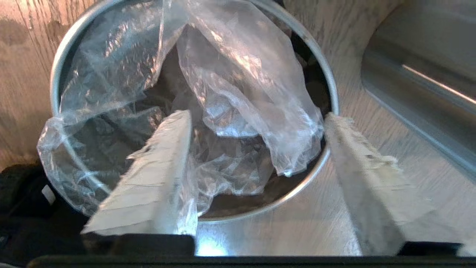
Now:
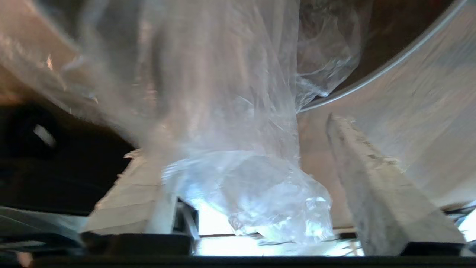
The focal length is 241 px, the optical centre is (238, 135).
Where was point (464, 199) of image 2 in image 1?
out of view
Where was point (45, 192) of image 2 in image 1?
[40, 249]
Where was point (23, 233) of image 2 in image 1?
out of view
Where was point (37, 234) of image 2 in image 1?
out of view
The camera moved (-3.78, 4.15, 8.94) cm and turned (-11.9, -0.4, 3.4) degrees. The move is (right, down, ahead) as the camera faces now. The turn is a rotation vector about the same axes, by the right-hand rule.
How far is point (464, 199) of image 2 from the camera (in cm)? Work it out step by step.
In image 1: out of view, so can't triangulate
Depth by eye ≈ 95.5 cm
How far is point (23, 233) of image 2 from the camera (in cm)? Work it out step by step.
In image 1: out of view, so can't triangulate
Depth by eye ≈ 37.6 cm
